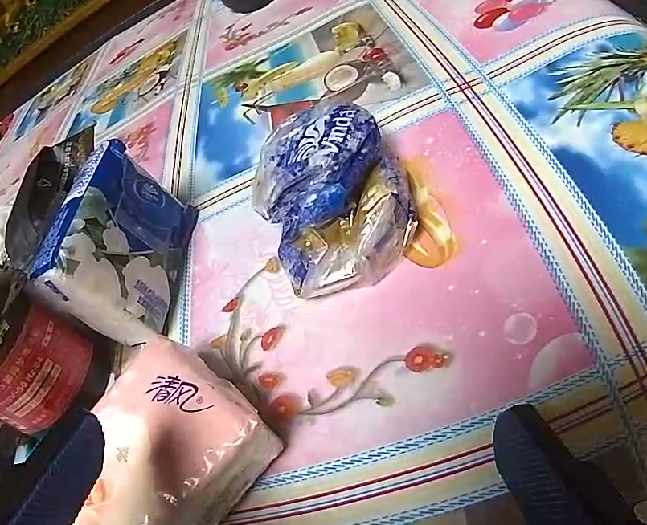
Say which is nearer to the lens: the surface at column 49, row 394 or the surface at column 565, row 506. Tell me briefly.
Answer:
Closer: the surface at column 565, row 506
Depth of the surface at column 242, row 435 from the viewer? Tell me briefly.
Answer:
Depth: 12.6 cm.
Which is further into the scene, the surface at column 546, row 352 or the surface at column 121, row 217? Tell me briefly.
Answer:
The surface at column 121, row 217 sits farther back.
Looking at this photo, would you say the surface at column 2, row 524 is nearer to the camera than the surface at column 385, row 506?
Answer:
yes
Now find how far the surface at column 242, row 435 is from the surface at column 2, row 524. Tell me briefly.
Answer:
It comes to 7.3 cm.
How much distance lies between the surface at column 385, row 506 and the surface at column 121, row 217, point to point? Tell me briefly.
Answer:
Roughly 14.2 cm in a straight line.
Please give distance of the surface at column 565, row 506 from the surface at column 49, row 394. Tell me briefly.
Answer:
Straight line: 17.5 cm.
